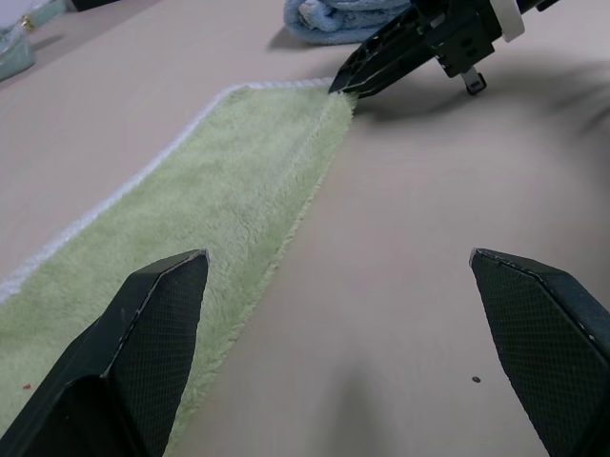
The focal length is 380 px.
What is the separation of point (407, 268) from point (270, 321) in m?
0.063

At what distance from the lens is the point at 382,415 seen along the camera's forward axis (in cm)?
12.6

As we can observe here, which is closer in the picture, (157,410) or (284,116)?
(157,410)

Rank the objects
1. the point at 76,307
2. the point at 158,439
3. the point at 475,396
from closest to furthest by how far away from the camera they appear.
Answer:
the point at 158,439 < the point at 475,396 < the point at 76,307

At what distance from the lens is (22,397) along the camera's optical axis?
14.8 centimetres

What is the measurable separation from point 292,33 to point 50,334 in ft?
1.125

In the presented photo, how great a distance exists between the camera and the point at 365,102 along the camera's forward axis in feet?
0.873

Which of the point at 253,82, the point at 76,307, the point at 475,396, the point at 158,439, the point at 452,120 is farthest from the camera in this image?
the point at 253,82

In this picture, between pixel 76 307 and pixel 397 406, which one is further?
pixel 76 307

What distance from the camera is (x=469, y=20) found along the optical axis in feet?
0.662

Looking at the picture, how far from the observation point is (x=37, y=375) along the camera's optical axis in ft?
0.504

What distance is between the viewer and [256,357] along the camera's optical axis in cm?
14.8

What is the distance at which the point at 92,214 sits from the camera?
0.228 metres

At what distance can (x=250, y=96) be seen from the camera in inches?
11.61

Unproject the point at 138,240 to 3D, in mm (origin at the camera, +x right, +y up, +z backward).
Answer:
(-89, -6, -201)

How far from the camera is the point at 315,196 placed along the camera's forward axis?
0.207 m

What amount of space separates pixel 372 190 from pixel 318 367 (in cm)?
10.0

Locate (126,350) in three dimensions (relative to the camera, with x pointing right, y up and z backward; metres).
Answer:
(-0.029, -0.020, -0.060)

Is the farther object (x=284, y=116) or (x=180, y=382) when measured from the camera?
(x=284, y=116)

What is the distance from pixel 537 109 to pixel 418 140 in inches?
2.89

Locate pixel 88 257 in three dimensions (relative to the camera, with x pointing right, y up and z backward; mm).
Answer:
(-114, -15, -198)

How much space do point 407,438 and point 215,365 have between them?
0.243 feet

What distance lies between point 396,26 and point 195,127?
0.154 metres
